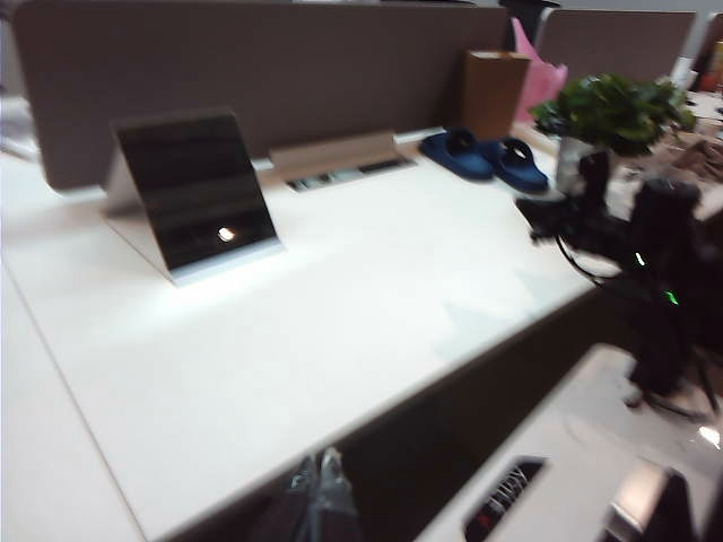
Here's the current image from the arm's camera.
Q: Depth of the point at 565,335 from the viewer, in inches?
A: Somewhere near 31.6 inches.
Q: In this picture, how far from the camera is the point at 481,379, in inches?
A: It's about 27.3 inches away.
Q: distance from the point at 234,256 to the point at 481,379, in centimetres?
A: They're about 42.7 centimetres apart.
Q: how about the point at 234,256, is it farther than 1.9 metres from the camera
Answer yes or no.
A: No.
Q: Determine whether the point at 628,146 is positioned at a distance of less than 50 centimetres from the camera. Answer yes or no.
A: No.
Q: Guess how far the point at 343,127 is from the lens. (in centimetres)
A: Estimated at 125.2 centimetres.
